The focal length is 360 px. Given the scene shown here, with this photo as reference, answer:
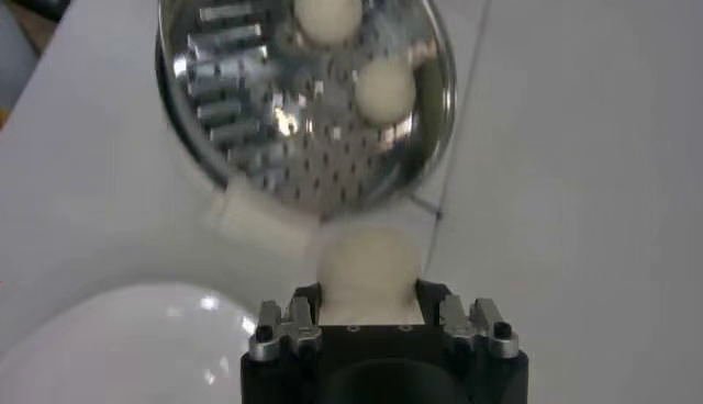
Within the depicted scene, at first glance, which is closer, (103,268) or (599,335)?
(103,268)

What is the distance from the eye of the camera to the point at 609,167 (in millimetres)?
871

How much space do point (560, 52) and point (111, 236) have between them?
915 millimetres

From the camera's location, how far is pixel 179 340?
0.440 m

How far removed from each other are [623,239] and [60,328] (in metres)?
1.109

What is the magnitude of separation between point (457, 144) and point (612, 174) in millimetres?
483

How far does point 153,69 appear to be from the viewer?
17.95 inches

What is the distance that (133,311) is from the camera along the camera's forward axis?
0.413 meters

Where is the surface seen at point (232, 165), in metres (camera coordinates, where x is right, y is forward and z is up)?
(-0.117, 0.347, 0.042)

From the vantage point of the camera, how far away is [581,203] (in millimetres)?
832

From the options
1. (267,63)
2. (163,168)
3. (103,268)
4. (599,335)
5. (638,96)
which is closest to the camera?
(267,63)

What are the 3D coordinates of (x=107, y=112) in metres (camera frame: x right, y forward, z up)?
(-0.296, 0.430, 0.115)

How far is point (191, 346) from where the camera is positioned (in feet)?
1.461

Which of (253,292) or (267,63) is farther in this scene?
(253,292)

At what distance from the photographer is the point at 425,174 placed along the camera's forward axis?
15.07 inches

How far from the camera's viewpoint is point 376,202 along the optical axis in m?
0.374

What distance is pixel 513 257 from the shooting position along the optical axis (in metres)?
0.719

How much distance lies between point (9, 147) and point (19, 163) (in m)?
0.018

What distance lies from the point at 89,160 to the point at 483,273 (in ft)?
2.080

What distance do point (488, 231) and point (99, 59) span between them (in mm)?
656

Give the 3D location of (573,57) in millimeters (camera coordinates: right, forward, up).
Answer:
(503, 821, 346)

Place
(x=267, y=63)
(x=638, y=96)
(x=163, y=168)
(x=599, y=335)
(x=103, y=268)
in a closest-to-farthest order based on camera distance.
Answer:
(x=267, y=63)
(x=103, y=268)
(x=163, y=168)
(x=599, y=335)
(x=638, y=96)
